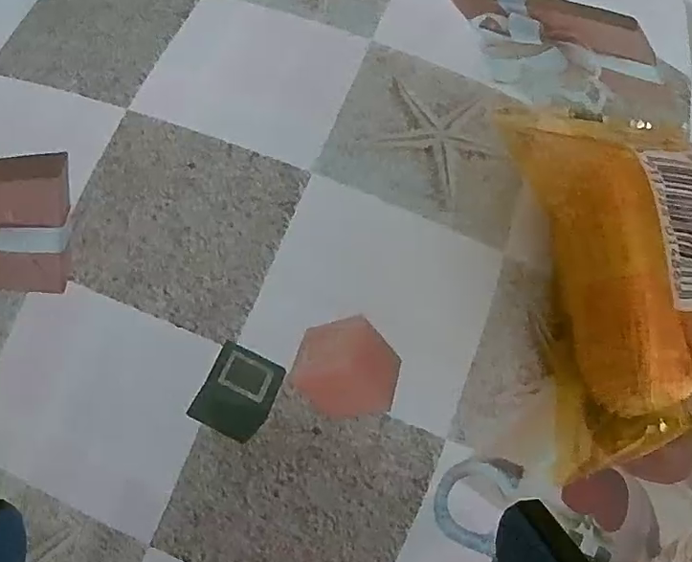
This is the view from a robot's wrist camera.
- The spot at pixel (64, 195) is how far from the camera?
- 17.4 cm.
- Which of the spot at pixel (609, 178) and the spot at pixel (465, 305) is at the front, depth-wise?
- The spot at pixel (609, 178).
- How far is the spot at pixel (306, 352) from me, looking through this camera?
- 16.8 cm.
